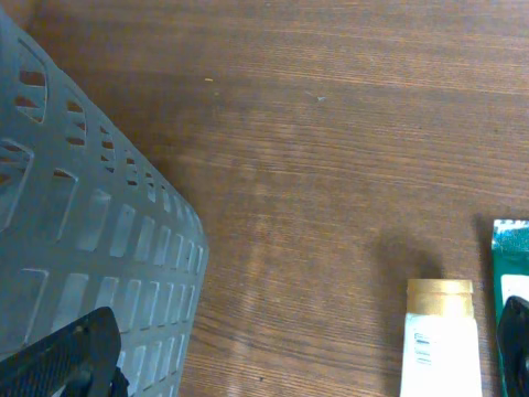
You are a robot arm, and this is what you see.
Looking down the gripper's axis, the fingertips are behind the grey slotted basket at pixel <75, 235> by 54 mm.
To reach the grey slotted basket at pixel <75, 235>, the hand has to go left.
